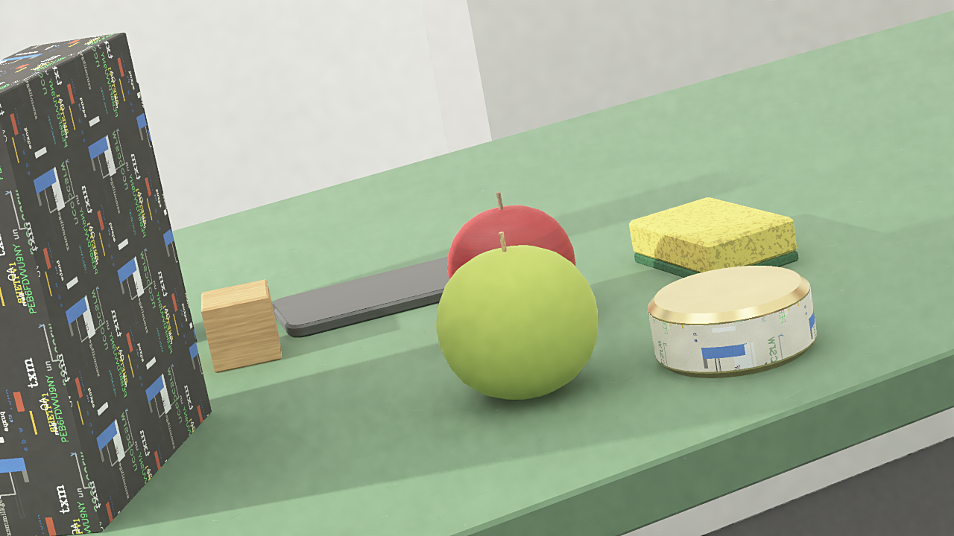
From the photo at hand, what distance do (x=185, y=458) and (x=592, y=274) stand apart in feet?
1.024

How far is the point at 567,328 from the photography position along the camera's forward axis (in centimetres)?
98.7

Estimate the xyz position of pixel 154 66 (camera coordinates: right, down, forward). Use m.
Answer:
(-0.562, -0.352, 3.425)

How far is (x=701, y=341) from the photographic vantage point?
0.993m

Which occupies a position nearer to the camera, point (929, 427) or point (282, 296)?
point (282, 296)

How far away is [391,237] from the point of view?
1404 mm

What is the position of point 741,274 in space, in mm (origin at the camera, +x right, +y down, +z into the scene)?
(141, 3, 1045)

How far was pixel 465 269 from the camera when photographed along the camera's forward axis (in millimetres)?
1009

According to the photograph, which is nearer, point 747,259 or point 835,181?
point 747,259

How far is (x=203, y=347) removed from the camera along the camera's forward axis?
1220mm

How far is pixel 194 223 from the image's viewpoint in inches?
137.89

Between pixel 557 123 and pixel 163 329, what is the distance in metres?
0.705

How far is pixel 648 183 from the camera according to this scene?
1422 millimetres

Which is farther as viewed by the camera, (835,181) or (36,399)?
(835,181)

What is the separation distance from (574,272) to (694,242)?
0.563 feet

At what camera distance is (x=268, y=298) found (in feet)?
3.786

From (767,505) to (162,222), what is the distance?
6.869ft
